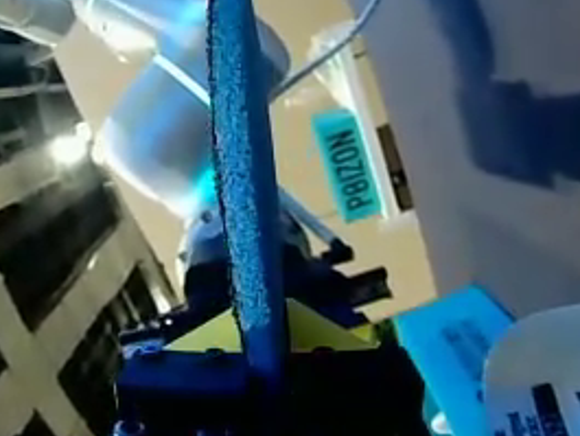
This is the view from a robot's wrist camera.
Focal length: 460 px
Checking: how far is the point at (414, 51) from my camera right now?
1.9 feet.
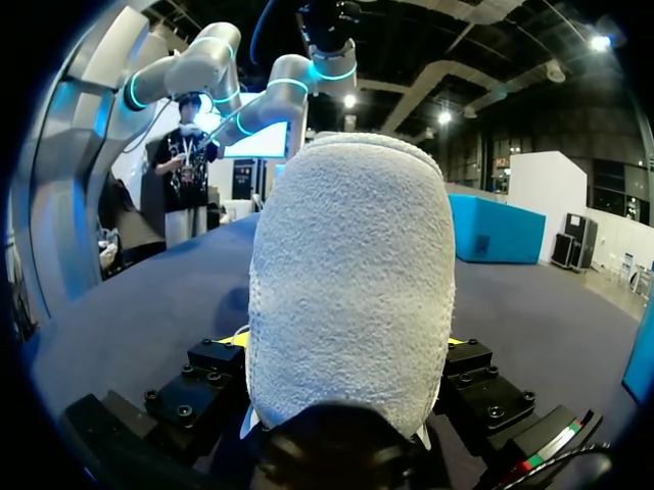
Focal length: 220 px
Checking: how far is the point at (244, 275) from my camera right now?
0.9 feet.
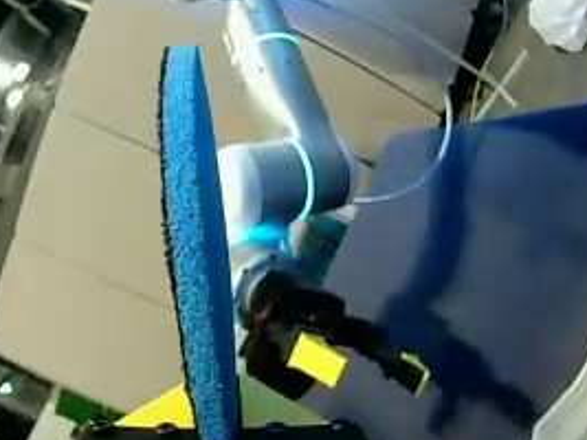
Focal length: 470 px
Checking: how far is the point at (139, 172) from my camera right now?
7.2 feet.
